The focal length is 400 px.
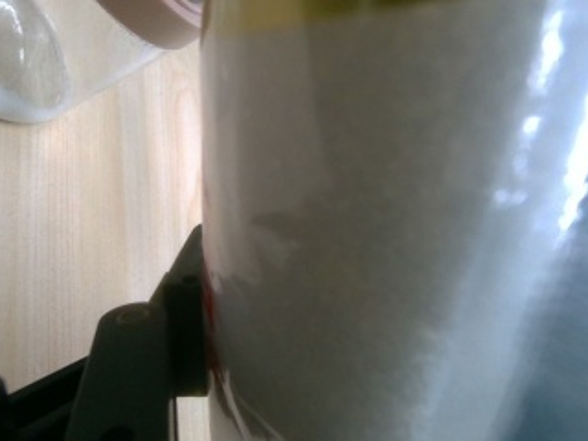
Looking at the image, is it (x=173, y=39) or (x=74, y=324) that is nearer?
(x=173, y=39)

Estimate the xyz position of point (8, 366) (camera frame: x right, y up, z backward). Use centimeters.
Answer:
(-10.0, -5.1, -13.4)

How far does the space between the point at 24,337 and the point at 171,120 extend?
0.162m

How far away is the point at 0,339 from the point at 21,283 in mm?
21

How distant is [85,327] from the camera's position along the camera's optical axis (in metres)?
0.166

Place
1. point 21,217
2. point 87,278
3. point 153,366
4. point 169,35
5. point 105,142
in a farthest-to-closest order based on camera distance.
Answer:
point 105,142 → point 87,278 → point 21,217 → point 169,35 → point 153,366

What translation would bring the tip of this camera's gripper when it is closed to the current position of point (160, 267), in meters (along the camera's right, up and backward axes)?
(-0.078, -0.017, -0.104)

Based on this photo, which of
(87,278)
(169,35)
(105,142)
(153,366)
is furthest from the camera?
(105,142)

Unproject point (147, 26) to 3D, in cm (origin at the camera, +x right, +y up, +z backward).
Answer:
(-4.4, 5.9, -11.9)

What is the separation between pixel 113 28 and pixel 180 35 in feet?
0.068

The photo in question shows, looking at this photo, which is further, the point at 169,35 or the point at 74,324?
the point at 74,324

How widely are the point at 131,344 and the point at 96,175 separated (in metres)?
0.150

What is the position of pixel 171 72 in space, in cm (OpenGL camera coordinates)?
(-8.6, 10.4, -27.5)

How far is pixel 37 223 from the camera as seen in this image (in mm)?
156

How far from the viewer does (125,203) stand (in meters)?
0.204

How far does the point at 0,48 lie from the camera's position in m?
0.145

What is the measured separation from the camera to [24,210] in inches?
6.02

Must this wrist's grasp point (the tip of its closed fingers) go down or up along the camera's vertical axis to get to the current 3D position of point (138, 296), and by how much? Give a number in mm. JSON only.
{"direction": "down", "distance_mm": 30}

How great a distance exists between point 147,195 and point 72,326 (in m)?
0.084

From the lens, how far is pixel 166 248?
0.224m

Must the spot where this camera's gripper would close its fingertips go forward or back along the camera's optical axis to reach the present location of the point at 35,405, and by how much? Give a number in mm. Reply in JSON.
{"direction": "back", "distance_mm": 52}

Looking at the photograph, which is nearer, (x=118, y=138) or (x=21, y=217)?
(x=21, y=217)

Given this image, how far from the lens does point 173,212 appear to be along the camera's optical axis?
237 millimetres

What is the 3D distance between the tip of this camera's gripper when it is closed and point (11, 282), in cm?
11.4

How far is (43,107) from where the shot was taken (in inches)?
6.05

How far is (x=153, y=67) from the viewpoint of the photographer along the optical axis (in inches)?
10.15

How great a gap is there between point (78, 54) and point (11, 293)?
0.089 meters
